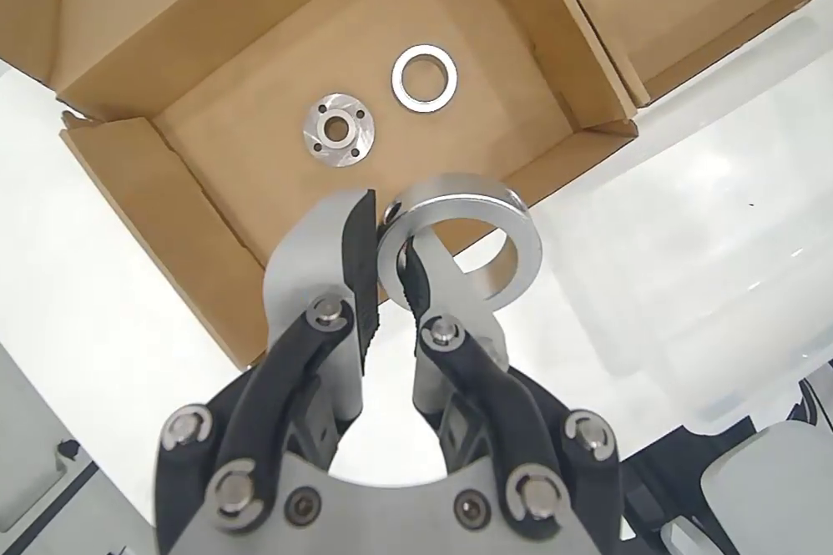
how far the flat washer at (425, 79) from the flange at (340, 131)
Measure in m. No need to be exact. Approx. 0.08m
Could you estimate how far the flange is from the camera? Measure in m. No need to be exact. Approx. 0.32m
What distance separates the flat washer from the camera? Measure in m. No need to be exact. Approx. 0.31m
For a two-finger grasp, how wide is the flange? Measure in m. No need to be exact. Approx. 0.06m
